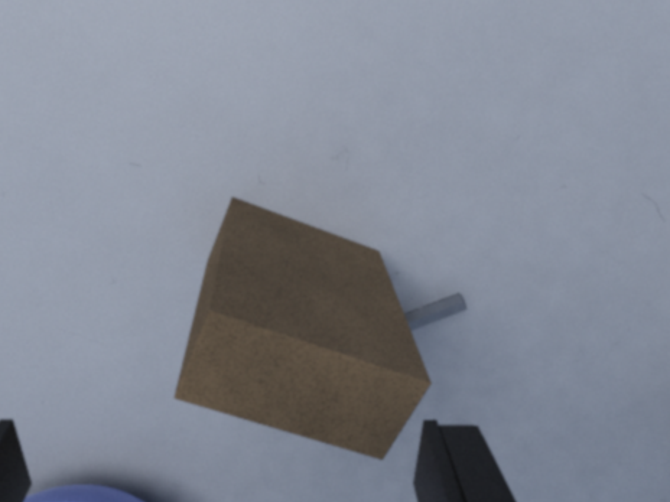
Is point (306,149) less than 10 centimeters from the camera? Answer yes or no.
No

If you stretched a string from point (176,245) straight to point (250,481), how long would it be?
14.7 centimeters

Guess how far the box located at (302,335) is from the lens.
16.2 centimeters

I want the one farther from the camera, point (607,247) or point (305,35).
Point (607,247)

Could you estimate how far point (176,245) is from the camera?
24.4 centimeters

